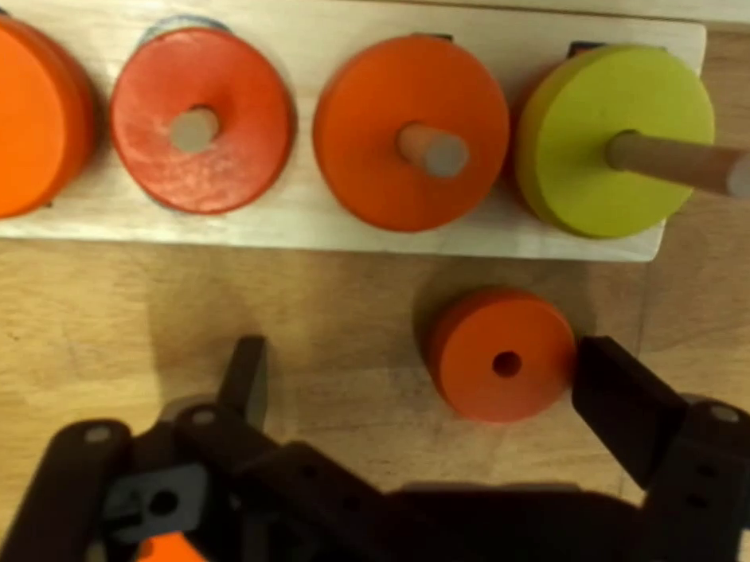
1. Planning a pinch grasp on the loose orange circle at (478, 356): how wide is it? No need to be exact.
about 4 centimetres
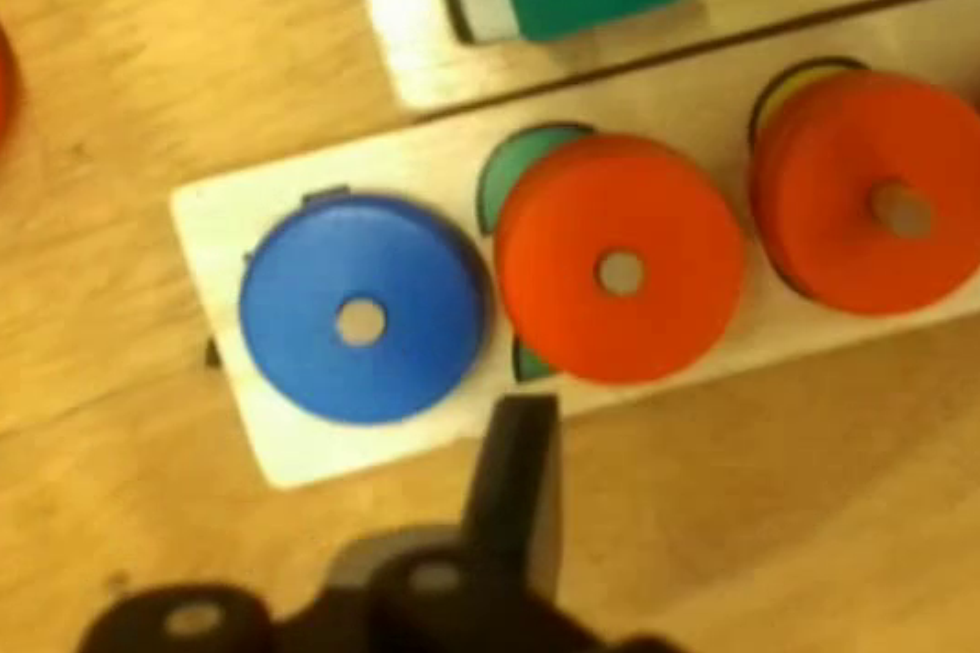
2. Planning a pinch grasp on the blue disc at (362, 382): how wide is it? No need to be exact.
about 4 centimetres
